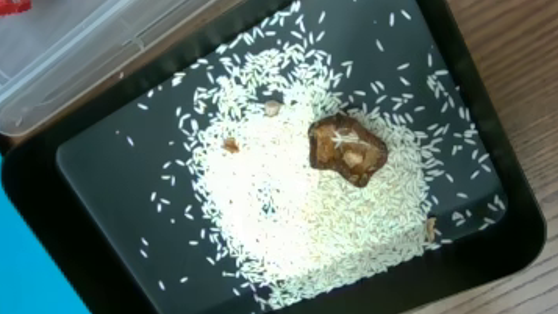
From this vantage point, how far off is the black tray @ (x=493, y=261)? 280 mm
How far apart, point to point, are the black tray @ (x=493, y=261) and the rice @ (x=296, y=200)? 119 mm
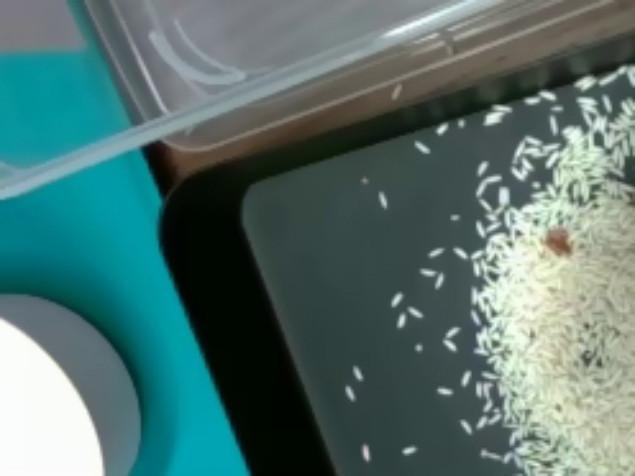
From this vantage point, how far off is the point at (x=416, y=382)? 325 mm
How far apart, point to point, are the point at (x=126, y=385) and the point at (x=336, y=211)? 116 mm
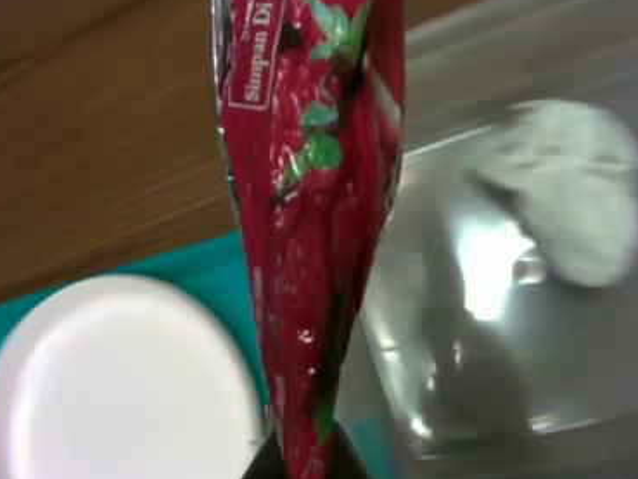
From this vantage point, how far off is the point at (x=267, y=31)? 67 mm
How far apart, point to point, are the red snack wrapper @ (x=312, y=194) and the point at (x=350, y=59)? 17 mm
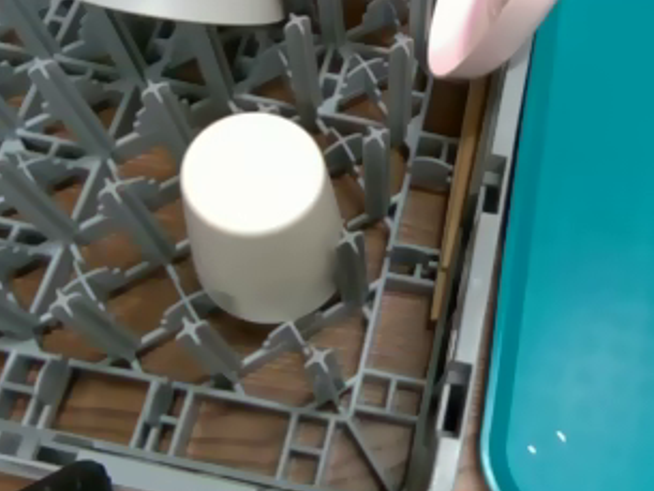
From this vantage point, how far off is the chopsticks @ (x=455, y=209)? 369 mm
How far apart, point to point, are the chopsticks @ (x=455, y=209) and the point at (x=18, y=50)? 271 mm
